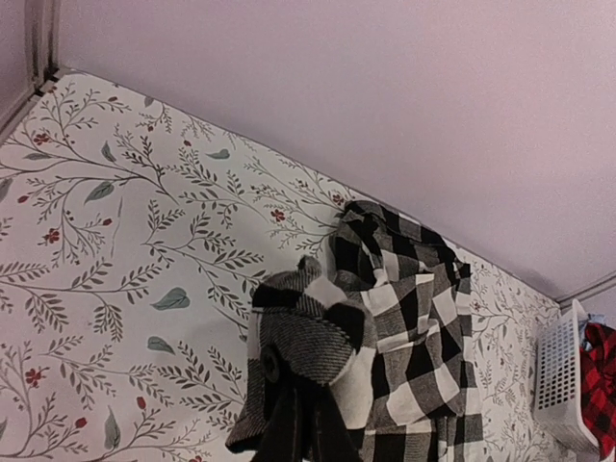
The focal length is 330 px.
estimated 3D distance, the surface at (133, 213) to the surface at (196, 371): 0.145 m
the surface at (333, 243) depth (from camera): 0.366 m
the surface at (196, 371) or the surface at (326, 302) farther away: the surface at (196, 371)
line length the surface at (560, 81) to the surface at (264, 412): 0.405 m
camera-to-surface at (264, 412) distance: 0.089 m
farther from viewpoint the surface at (496, 214) vs the surface at (133, 213): the surface at (496, 214)
